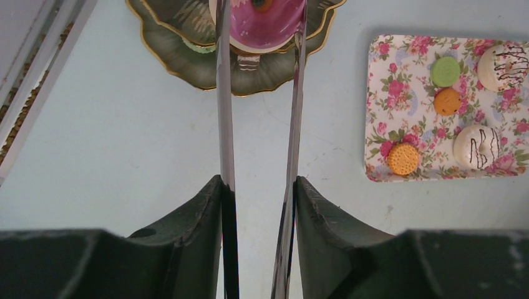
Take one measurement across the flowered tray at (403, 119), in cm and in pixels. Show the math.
Real span ≈ 21.5 cm
Edges: (446, 37), (446, 179)
Apparent span = 179 − 37 = 142 px
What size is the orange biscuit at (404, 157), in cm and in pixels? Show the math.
Real span ≈ 4.7 cm
Edges: (392, 170), (414, 148)
Apparent span = √((414 − 392)² + (170 − 148)²) = 31 px
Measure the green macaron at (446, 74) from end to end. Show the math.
Real span ≈ 4.4 cm
Edges: (440, 58), (450, 85)
Apparent span = √((450 − 440)² + (85 − 58)²) = 29 px
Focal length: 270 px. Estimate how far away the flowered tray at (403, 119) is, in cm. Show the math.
Distance from the camera = focal length × real span / apparent span = 270 × 21.5 / 142 = 40.9 cm
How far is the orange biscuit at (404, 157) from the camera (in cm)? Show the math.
Distance from the camera = focal length × real span / apparent span = 270 × 4.7 / 31 = 40.9 cm
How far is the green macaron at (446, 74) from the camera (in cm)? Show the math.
Distance from the camera = focal length × real span / apparent span = 270 × 4.4 / 29 = 41.0 cm
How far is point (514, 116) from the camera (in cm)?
43.9
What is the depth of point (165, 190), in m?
0.369
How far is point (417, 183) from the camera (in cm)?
43.0
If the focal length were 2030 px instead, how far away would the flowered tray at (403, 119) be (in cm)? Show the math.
Distance from the camera = focal length × real span / apparent span = 2030 × 21.5 / 142 = 307.4 cm
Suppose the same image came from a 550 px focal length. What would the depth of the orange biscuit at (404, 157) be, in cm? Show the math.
Distance from the camera = focal length × real span / apparent span = 550 × 4.7 / 31 = 83.4 cm
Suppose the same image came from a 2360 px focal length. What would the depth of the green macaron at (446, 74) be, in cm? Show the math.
Distance from the camera = focal length × real span / apparent span = 2360 × 4.4 / 29 = 358.1 cm
